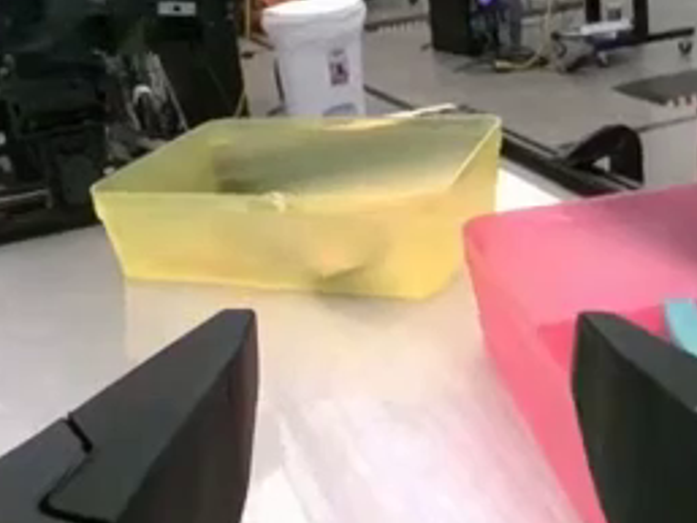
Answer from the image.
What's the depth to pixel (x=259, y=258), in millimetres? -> I'd estimate 564 mm.
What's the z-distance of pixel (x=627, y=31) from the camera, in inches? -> Roughly 182.4 in from the viewpoint.
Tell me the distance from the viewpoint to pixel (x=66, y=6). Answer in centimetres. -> 52.3 cm.
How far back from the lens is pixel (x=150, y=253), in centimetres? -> Depth: 59.7 cm.
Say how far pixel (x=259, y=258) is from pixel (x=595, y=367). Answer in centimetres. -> Roughly 47.0 cm.
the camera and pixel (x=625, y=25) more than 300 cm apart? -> yes
